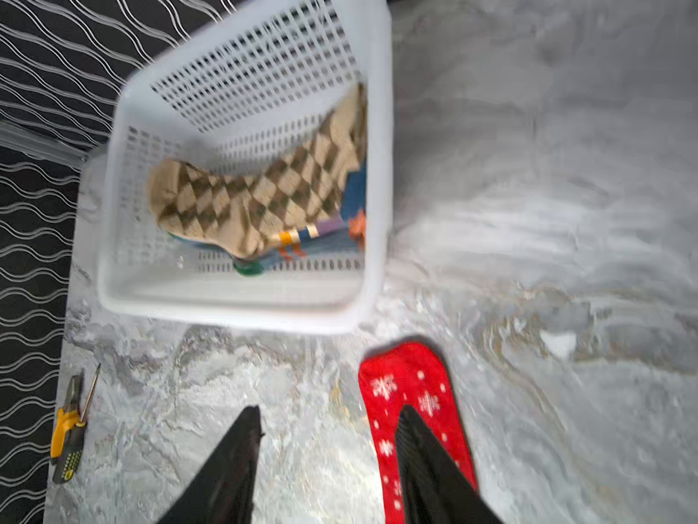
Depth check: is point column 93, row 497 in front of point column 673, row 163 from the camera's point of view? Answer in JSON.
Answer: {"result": false}
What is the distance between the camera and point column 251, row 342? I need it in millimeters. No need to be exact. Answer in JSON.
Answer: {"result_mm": 345}
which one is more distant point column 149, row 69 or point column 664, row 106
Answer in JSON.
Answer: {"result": "point column 149, row 69"}
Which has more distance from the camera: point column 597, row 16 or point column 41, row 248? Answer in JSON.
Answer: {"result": "point column 41, row 248"}
